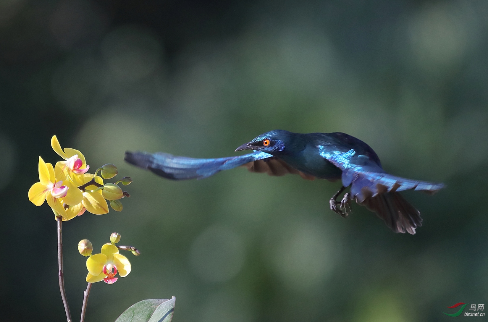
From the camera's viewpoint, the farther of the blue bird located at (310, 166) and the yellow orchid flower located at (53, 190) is the blue bird.
